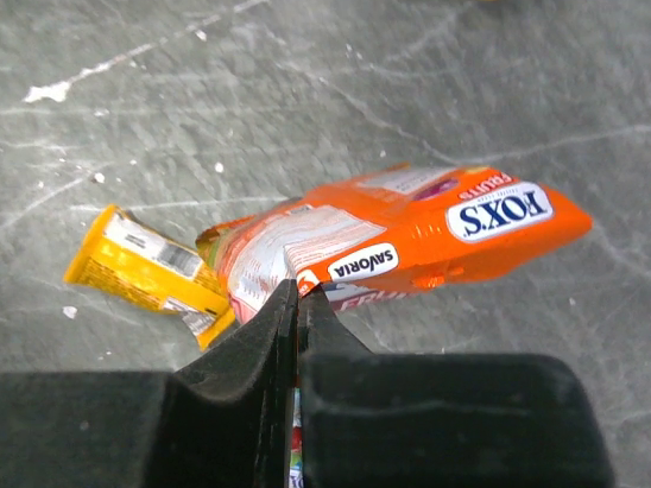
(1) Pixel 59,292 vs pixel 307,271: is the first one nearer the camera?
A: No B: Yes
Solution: A
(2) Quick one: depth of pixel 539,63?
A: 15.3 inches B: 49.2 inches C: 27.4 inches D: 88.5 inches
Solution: A
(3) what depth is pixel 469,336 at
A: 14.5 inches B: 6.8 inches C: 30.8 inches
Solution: A
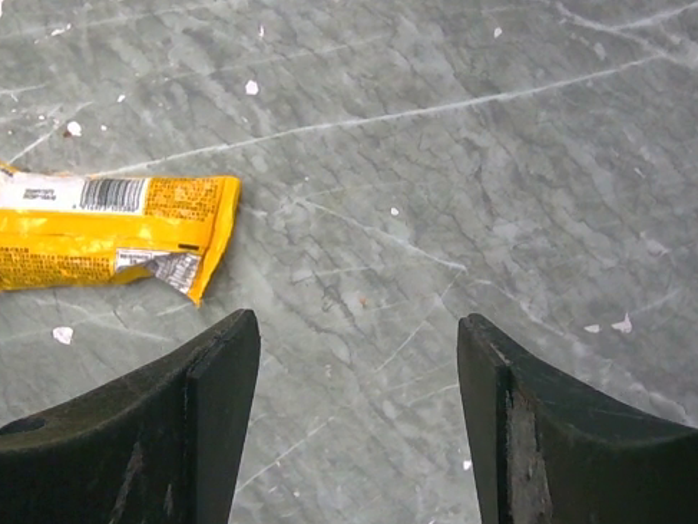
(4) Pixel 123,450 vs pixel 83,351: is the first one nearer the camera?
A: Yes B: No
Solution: A
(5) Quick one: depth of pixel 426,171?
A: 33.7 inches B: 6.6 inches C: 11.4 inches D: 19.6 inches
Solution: C
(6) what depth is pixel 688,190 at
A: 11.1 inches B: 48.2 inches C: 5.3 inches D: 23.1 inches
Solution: A
